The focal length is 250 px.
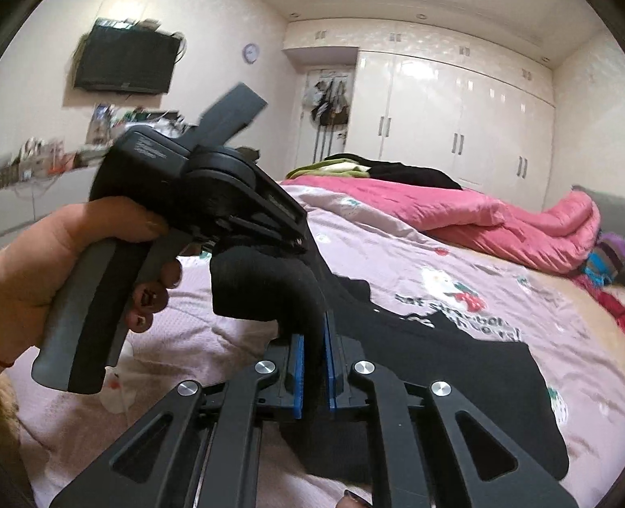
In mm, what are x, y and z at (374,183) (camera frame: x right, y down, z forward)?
(241, -275, 929)

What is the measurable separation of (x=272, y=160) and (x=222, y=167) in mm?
3299

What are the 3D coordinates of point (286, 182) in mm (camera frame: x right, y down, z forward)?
(-127, -341, 1157)

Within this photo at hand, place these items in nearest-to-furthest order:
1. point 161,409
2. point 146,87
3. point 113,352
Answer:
point 161,409, point 113,352, point 146,87

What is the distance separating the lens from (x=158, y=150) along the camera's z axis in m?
0.09

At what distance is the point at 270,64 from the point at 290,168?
1.54m

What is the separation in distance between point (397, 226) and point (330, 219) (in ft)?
0.70

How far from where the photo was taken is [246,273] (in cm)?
10.2

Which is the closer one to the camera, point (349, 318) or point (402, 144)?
point (349, 318)

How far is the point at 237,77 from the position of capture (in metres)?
1.97

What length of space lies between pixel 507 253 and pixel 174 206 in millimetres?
1036

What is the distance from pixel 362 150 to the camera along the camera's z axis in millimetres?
2484

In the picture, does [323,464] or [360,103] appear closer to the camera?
[323,464]

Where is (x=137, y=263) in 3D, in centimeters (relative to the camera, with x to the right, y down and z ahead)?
(-8.6, 0.4, 10.0)

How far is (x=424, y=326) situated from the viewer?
0.28m

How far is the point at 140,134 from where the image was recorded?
0.08 m

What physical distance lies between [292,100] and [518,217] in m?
3.23

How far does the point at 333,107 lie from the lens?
2.86m

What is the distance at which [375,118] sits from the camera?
2312 mm

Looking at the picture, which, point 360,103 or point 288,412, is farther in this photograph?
point 360,103

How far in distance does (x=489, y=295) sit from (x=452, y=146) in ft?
7.62

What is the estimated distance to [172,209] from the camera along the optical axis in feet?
0.32

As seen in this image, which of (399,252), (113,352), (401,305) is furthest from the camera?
(399,252)
